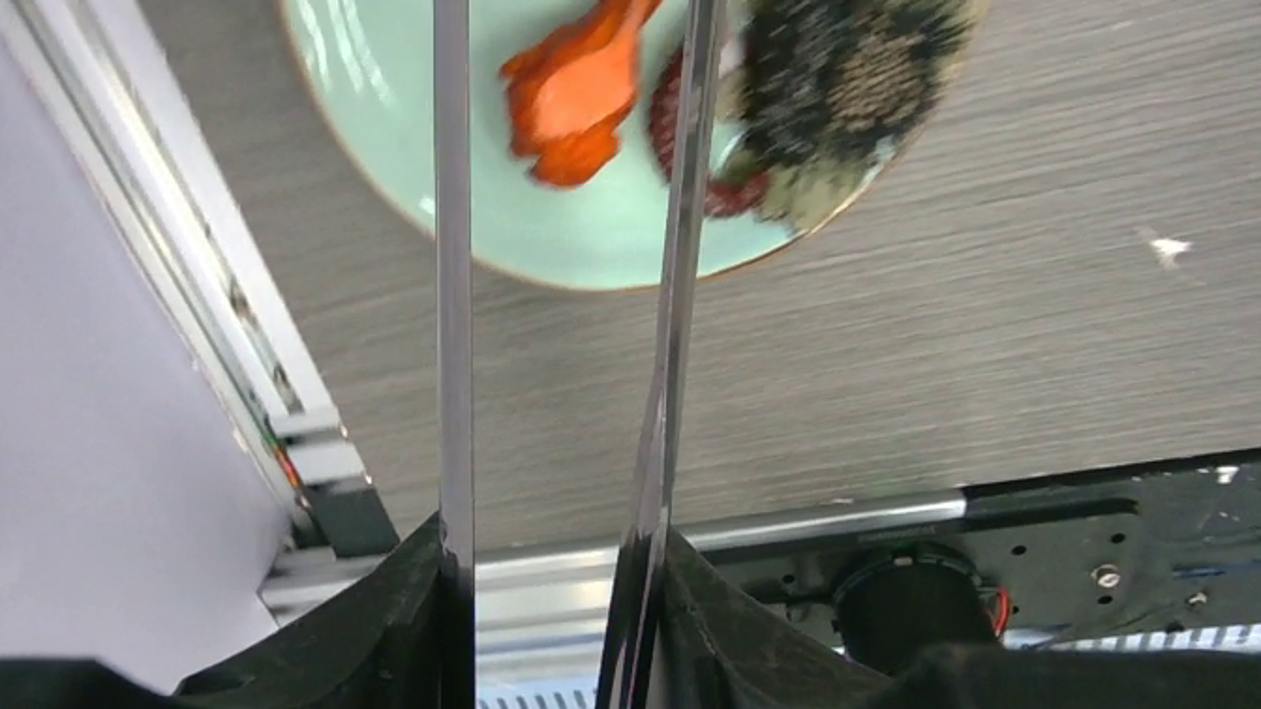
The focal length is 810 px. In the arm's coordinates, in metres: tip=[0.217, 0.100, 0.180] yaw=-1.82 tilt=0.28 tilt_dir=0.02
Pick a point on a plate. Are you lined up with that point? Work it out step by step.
Plate: pixel (569, 237)
Going straight down, the gripper lands at: (587, 233)
Error right in the image ≈ -0.006 m
Error up in the image ≈ -0.001 m
Image right, in the arm's axes = (cos(yaw), sin(yaw)) = (cos(-1.82), sin(-1.82)) = (-0.247, -0.969)
Image up, in the arm's axes = (-sin(yaw), cos(yaw)) = (0.969, -0.247)
Move = error right × image right + error up × image up = -0.006 × (-0.247, -0.969) + (-0.001) × (0.969, -0.247) = (0.001, 0.006) m
New position = tip + move = (0.217, 0.100) + (0.001, 0.006) = (0.218, 0.106) m
Distance to move = √(0.001² + 0.006²) = 0.006 m
Lined up (within 0.02 m)? 0.006 < 0.02, so yes
